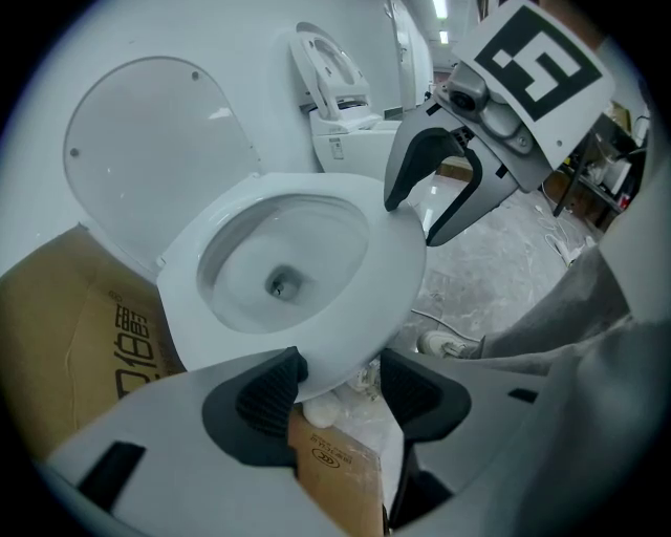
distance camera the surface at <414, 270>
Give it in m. Around 0.117 m.
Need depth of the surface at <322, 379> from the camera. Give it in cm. Depth: 9.1 cm.
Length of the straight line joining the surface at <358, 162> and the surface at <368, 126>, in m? Best guess: 0.227 m.
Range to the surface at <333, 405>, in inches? Roughly 13.5 in.
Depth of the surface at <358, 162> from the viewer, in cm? Looks like 63.0 cm.
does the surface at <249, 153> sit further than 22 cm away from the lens yes
